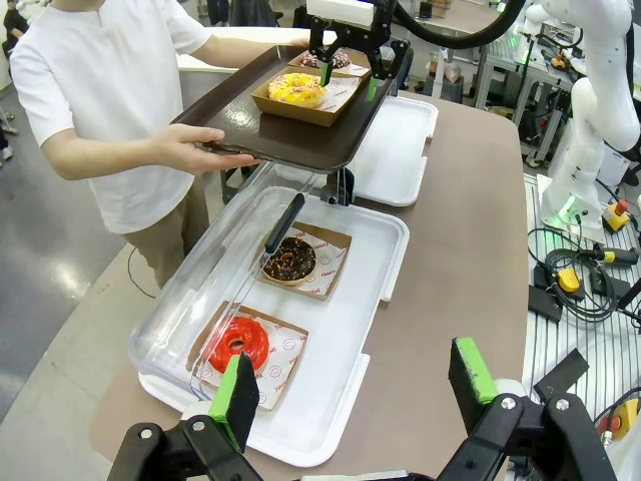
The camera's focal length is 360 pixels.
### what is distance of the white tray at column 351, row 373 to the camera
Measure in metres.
0.479 metres

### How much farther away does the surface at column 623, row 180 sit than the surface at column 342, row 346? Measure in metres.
1.320 metres

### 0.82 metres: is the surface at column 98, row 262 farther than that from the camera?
yes

